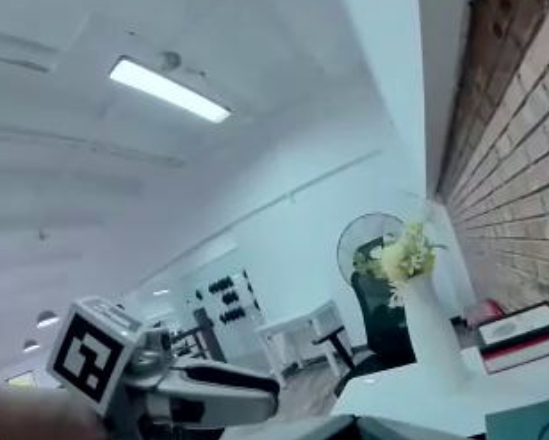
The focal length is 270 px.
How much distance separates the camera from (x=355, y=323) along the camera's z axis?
2936mm

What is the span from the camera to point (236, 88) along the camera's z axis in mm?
3077

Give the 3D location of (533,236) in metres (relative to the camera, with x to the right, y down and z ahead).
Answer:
(0.671, 0.003, 0.501)

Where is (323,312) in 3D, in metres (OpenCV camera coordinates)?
(0.532, 1.050, 2.906)

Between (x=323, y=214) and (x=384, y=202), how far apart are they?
740 mm

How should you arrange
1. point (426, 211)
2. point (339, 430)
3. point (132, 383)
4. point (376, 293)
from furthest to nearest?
point (426, 211)
point (376, 293)
point (132, 383)
point (339, 430)

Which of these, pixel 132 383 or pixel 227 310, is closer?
pixel 132 383

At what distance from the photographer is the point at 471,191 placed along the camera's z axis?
1.080 meters

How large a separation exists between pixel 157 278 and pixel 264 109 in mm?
3454

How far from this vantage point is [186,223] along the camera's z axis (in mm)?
4431

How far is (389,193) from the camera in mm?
2820

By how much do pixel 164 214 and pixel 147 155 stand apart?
1096 millimetres

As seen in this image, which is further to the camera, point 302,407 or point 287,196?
point 287,196

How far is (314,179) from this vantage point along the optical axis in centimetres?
329.2

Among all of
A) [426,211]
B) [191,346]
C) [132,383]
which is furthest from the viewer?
[191,346]

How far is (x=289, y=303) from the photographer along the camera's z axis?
11.310 feet

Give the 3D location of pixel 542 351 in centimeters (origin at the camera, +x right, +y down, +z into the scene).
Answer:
(47.4, 21.8, 28.2)

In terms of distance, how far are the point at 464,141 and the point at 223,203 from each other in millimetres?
3434

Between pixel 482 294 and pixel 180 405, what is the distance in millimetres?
2308

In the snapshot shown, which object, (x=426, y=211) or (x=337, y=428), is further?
(x=426, y=211)

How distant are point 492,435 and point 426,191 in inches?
91.58

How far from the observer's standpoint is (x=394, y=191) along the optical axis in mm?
2789

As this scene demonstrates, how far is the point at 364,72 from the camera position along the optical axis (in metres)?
3.008
